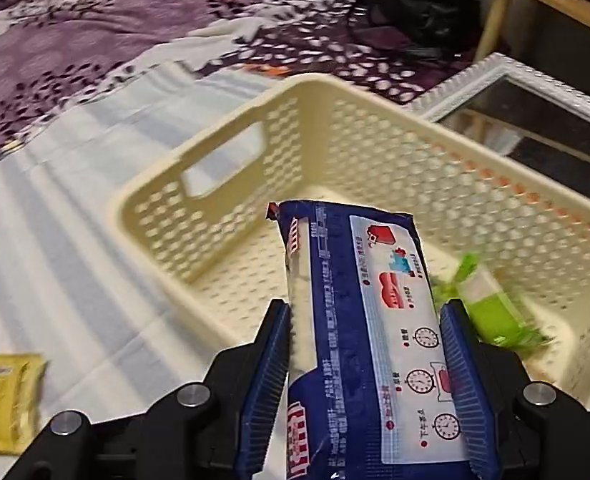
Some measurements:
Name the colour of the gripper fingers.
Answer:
The gripper fingers are mainly black.
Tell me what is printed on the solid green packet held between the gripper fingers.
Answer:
The held packet is dark blue and white, not green.
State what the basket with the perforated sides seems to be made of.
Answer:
It seems to be made of molded plastic.
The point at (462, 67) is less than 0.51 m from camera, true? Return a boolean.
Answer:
false
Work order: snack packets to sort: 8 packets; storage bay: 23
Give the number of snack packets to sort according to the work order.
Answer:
The work order lists 8 packets to sort.
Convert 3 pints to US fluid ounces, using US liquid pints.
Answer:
48 US fluid ounces
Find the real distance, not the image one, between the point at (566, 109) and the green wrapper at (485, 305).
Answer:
0.426 m
